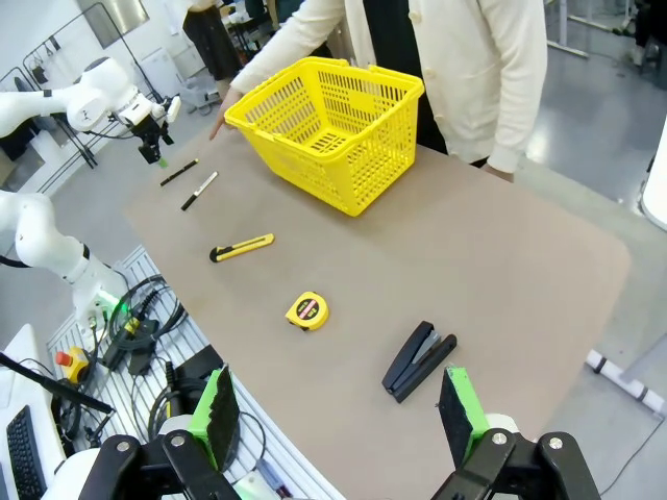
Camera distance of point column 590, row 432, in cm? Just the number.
104.0

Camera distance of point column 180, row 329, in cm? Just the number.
87.2

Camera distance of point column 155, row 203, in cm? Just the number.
96.7

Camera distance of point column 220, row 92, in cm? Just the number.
241.6

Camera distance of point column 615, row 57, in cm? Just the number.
228.7

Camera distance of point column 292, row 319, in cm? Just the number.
60.2

